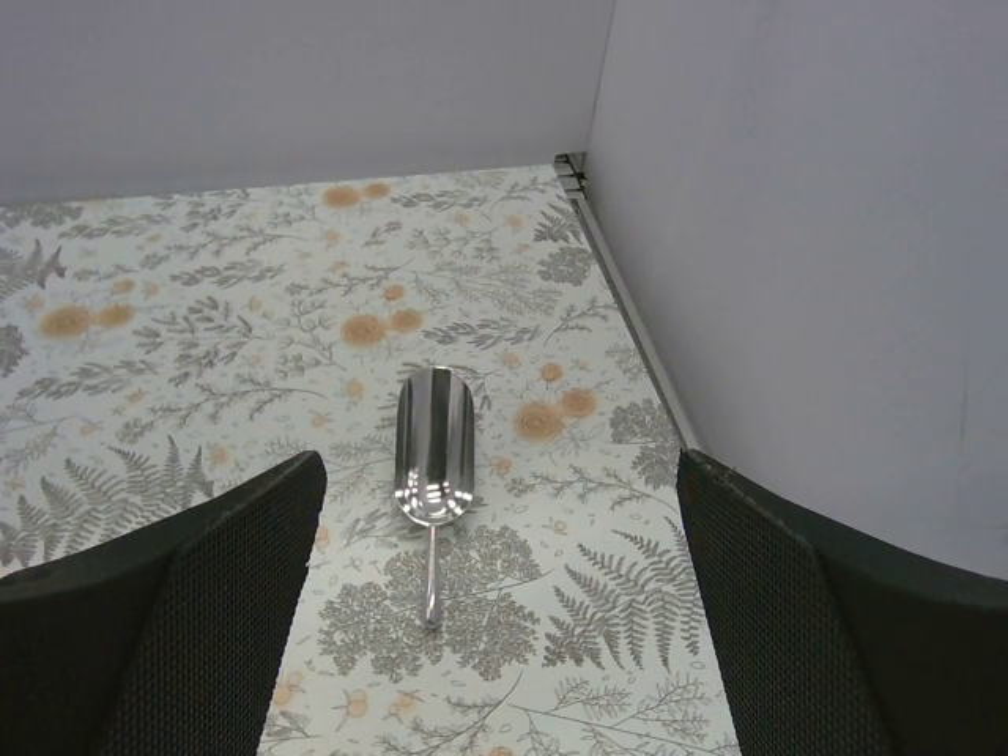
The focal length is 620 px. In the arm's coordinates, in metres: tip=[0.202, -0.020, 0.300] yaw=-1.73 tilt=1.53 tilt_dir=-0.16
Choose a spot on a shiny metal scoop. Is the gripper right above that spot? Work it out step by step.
Shiny metal scoop: pixel (435, 426)
Spot straight below the gripper: (477, 706)
Error right in the image ~ -0.035 m
Error up in the image ~ 0.167 m
Image right, in the arm's axes = (cos(yaw), sin(yaw)) = (cos(-1.73), sin(-1.73)) = (-0.159, -0.987)
Image up, in the arm's axes = (-sin(yaw), cos(yaw)) = (0.987, -0.159)
Move = error right * image right + error up * image up = -0.035 * (-0.159, -0.987) + 0.167 * (0.987, -0.159) = (0.170, 0.008) m
Target = tip + move = (0.202, -0.020) + (0.170, 0.008) = (0.372, -0.012) m
Length of the move = sqrt(0.170**2 + 0.008**2) = 0.170 m
Lined up (within 0.02 m)? 0.170 >= 0.02, so no
